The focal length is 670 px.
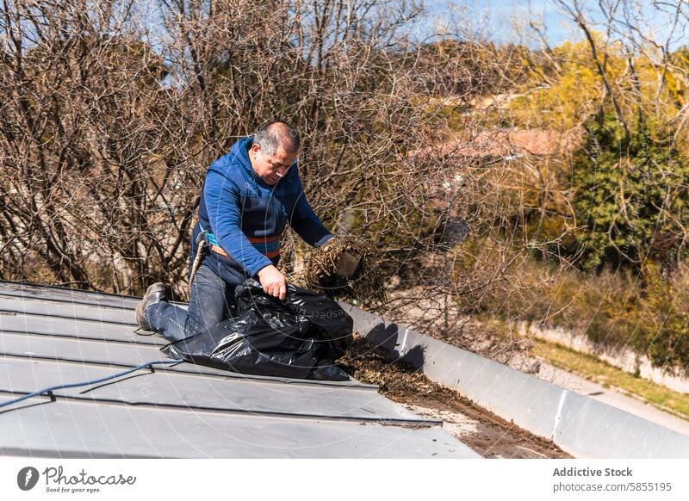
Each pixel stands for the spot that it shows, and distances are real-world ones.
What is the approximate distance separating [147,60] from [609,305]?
8190mm

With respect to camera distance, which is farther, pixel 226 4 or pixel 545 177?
pixel 545 177

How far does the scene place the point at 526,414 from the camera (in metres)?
3.47

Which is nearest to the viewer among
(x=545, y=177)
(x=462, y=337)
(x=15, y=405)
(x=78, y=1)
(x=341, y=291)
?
(x=15, y=405)

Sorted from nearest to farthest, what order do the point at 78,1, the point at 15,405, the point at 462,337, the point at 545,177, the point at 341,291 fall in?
the point at 15,405
the point at 341,291
the point at 78,1
the point at 462,337
the point at 545,177

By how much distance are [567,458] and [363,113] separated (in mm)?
5497

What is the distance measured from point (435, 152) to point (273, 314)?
170 inches

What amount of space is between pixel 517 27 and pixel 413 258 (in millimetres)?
5365

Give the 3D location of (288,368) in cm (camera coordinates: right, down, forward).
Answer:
(-31, 66, 371)

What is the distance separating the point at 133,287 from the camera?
8.43 meters

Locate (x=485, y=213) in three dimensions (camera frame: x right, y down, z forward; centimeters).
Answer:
(175, -46, 830)

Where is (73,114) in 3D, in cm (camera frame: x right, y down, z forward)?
(-301, -151, 739)

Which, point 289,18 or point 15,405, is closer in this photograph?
point 15,405

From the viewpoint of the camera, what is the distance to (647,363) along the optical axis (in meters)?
11.1

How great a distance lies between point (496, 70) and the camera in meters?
9.55

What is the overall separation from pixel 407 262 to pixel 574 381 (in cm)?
457

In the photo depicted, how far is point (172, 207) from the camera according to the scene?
26.0ft

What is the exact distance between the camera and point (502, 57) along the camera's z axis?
10.2 m

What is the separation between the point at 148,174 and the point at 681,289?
7.46 metres

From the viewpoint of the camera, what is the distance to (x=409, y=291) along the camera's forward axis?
8.77m

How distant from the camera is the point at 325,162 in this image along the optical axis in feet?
25.6

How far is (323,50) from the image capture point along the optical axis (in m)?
8.01
